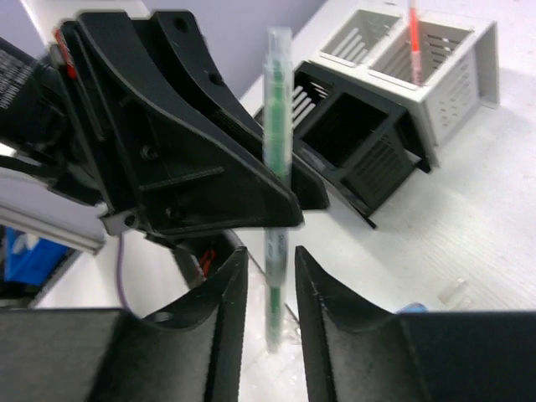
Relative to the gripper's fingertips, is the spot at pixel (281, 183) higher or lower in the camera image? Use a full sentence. In the camera image, the spot at pixel (281, 183) appears higher than the gripper's fingertips.
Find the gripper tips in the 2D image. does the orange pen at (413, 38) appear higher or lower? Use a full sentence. In the 2D image, the orange pen at (413, 38) appears higher than the gripper tips.
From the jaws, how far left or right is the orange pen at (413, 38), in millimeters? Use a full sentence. The lateral shift required before the jaws line up with the orange pen at (413, 38) is 159 millimeters right.
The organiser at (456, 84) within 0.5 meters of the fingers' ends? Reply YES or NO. YES
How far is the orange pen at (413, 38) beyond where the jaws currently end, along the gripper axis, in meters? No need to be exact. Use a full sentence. Along where the gripper points, the separation between its tips and the orange pen at (413, 38) is 0.30 meters.
